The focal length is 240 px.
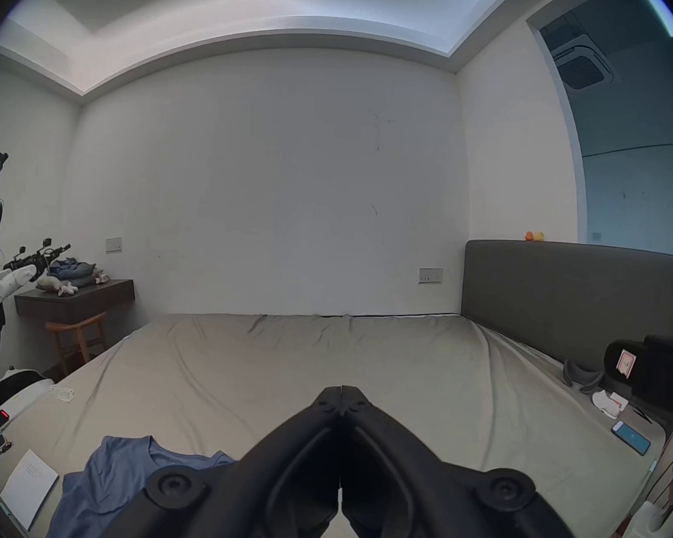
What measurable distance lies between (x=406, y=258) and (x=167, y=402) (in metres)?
1.40

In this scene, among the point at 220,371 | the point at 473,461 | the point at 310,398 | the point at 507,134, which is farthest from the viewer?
the point at 507,134

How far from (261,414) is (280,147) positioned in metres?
1.36

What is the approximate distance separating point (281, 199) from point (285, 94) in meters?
0.72

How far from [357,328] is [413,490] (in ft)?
4.00

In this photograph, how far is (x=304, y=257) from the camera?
1393 millimetres

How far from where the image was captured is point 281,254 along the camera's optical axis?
1.38 metres

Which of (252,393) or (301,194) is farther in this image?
(301,194)

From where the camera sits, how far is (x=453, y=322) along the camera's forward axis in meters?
1.30

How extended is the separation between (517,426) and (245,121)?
1886 mm

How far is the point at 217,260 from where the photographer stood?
4.371 feet

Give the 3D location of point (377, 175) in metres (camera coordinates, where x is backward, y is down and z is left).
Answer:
(-1.392, -0.573, -0.249)

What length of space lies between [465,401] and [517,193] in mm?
1100

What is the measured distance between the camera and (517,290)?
979 mm

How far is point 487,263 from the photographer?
4.035 ft

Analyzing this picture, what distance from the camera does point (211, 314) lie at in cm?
135.9

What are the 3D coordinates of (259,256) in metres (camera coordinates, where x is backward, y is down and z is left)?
(-1.360, -0.079, 0.450)

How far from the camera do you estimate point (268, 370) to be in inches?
30.66

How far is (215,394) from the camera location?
595 mm

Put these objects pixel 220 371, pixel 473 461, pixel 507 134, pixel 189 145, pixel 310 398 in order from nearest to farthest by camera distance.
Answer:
1. pixel 473 461
2. pixel 310 398
3. pixel 220 371
4. pixel 507 134
5. pixel 189 145

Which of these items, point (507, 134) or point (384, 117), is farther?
point (384, 117)

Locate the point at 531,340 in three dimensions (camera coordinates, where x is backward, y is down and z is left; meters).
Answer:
(-0.842, 0.318, -0.911)

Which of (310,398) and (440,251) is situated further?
(440,251)
